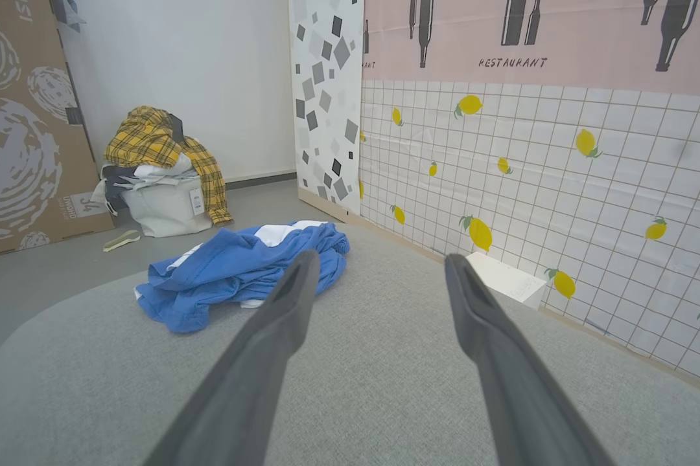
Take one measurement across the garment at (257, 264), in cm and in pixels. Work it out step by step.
True span ≈ 26.2 cm
Endpoints: (137, 301), (346, 238)
Span in the image = √((346 − 137)² + (301 − 238)²) = 218 px
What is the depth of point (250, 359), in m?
0.070
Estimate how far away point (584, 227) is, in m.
0.743
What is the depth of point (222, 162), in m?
1.825
